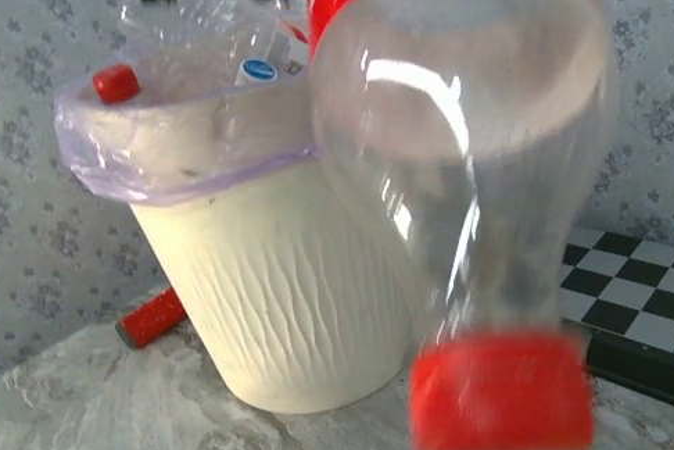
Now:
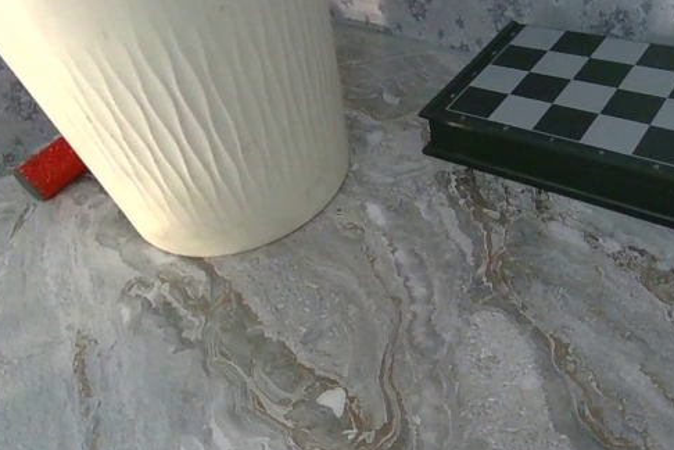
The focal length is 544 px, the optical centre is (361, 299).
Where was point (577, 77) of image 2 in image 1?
[618, 275]
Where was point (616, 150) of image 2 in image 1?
[658, 347]
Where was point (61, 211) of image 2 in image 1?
[150, 361]
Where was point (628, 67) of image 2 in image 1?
[664, 269]
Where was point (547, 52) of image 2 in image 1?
[590, 249]
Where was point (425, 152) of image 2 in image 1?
hidden
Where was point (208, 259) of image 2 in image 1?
[280, 417]
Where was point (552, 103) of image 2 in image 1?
[597, 298]
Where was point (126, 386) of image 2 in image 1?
out of view
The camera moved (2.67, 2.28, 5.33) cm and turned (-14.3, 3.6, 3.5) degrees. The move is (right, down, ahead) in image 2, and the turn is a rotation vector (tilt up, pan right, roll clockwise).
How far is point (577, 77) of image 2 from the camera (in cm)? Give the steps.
In image 1: (618, 275)
Lens distortion: small
Corrected for the turn = (618, 275) rotated by (14.3, -3.6, -3.5) degrees = (582, 122)
Shift in y = 122 − 77 = 45 px
Pixels from centre = 122 − 299 = -177 px
Depth = (focal length × move down − pixels from centre × move ahead) / shift = (544 × 2.28 − (-177) × 5.33) / 45 = (1240.32 − (-943.41)) / 45 = 2183.73 / 45 = 48.5 cm
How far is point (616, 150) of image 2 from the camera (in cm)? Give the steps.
In image 1: (658, 347)
Lens distortion: small
Corrected for the turn = (658, 347) rotated by (14.3, -3.6, -3.5) degrees = (617, 194)
Shift in y = 194 − 150 = 44 px
Pixels from centre = 194 − 299 = -105 px
Depth = (focal length × move down − pixels from centre × move ahead) / shift = (544 × 2.28 − (-105) × 5.33) / 44 = (1240.32 − (-559.65)) / 44 = 1799.97 / 44 = 40.9 cm
